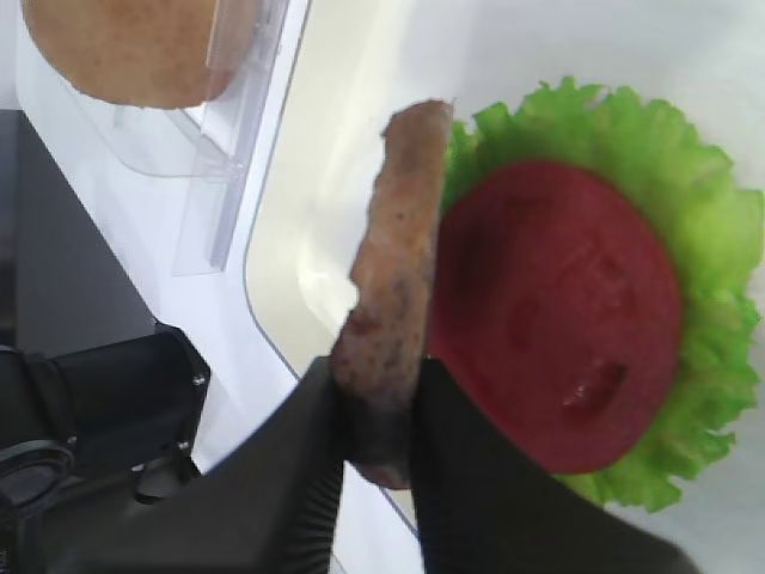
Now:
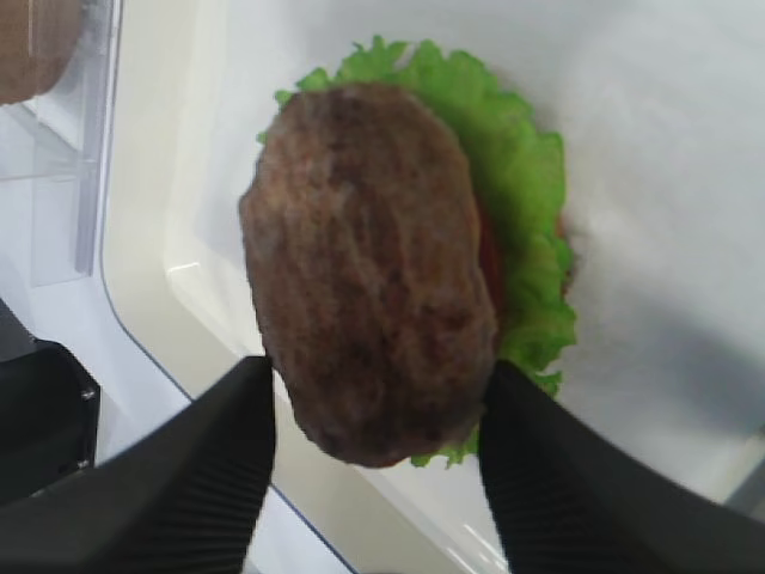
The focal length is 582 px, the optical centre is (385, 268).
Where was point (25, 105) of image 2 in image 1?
[188, 111]
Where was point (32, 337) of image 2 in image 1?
[154, 320]
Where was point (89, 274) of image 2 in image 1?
[221, 270]
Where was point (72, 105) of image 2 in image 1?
[228, 114]
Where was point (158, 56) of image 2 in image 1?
[327, 77]
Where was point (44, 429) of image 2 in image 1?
[156, 408]
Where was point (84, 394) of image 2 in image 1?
[195, 379]
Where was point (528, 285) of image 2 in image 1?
[709, 340]
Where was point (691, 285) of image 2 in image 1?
out of view
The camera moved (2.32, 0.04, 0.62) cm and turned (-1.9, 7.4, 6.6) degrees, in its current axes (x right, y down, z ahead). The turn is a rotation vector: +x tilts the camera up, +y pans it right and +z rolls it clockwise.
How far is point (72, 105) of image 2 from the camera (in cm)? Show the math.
Same point in image 1: (228, 114)
Lens distortion: small
With the camera's turn undone = (228, 114) rotated by (1.9, -7.4, -6.6) degrees = (123, 110)
Disparity in x = 123 - 72 = 51 px
Pixels from centre = 123 - 385 = -262 px
Depth = (focal length × move right - pixels from centre × move ahead) / disparity = (582 × 2.32 - (-262) × 0.62) / 51 = (1350.24 - (-162.44)) / 51 = 1512.68 / 51 = 29.7 cm
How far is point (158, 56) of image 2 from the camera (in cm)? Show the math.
Same point in image 1: (327, 77)
Lens distortion: small
With the camera's turn undone = (327, 77) rotated by (1.9, -7.4, -6.6) degrees = (225, 63)
Disparity in x = 225 - 158 = 67 px
Pixels from centre = 225 - 385 = -160 px
Depth = (focal length × move right - pixels from centre × move ahead) / disparity = (582 × 2.32 - (-160) × 0.62) / 67 = (1350.24 - (-99.2)) / 67 = 1449.44 / 67 = 21.6 cm
